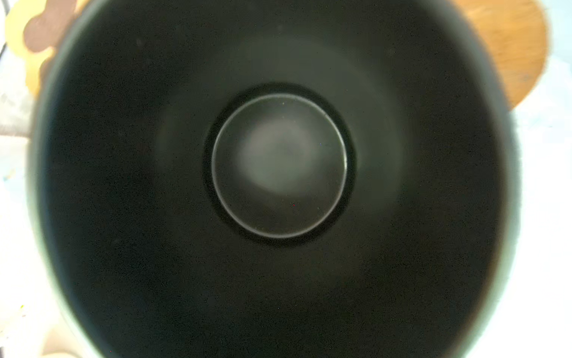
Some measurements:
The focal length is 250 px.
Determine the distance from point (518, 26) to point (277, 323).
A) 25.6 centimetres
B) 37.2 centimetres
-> A)
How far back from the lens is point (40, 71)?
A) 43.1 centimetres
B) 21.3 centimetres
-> B)
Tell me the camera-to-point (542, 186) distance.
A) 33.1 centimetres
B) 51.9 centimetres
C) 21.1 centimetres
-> C)
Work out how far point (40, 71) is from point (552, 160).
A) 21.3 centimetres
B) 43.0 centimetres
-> B)
